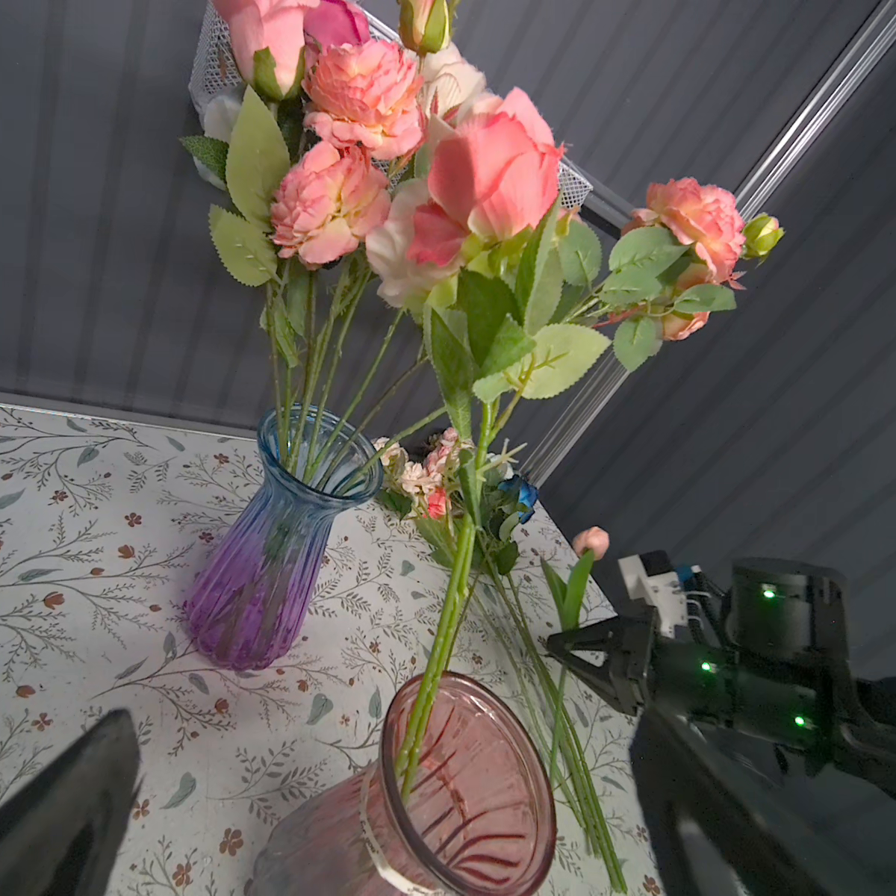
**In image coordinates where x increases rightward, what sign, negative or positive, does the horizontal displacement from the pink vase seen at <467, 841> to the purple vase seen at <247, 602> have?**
negative

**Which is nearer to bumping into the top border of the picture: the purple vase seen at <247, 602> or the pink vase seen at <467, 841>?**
the purple vase

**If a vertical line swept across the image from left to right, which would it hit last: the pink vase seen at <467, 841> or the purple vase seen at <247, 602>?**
the pink vase

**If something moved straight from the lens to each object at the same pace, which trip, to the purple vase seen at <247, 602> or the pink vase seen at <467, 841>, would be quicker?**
the pink vase

